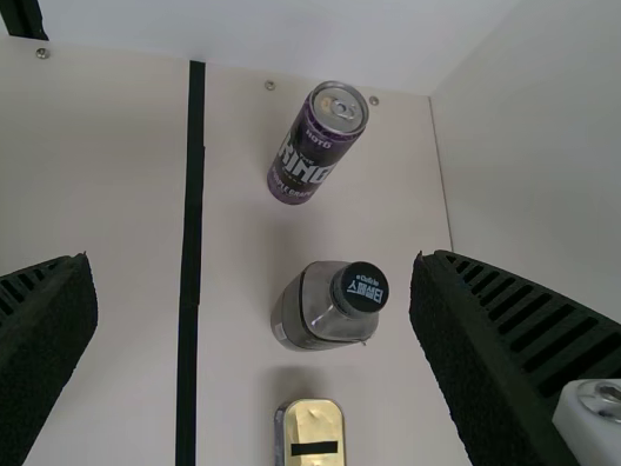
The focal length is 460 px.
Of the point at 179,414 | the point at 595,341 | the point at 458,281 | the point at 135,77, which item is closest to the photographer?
the point at 595,341

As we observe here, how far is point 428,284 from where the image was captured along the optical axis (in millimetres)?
101

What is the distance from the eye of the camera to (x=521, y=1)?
49.4 centimetres

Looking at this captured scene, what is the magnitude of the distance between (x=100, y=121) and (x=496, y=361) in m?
0.503

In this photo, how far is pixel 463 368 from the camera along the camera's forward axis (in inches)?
3.28

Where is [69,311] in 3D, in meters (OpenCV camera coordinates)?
(-0.051, 0.016, 0.094)

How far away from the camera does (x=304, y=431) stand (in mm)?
403

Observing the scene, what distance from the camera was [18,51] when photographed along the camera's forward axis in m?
0.482

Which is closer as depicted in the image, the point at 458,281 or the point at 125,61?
the point at 458,281

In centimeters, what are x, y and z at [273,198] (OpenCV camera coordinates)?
(-4.2, -3.9, 51.9)

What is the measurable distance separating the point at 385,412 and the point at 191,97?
408 mm

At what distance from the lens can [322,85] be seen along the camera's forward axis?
0.403 metres

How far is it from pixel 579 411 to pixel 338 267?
0.304 m

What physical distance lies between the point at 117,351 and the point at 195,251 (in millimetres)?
122

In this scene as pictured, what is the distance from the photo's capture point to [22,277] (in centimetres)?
9.1

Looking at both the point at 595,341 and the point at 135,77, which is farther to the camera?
the point at 135,77

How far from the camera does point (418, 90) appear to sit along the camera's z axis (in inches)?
24.92
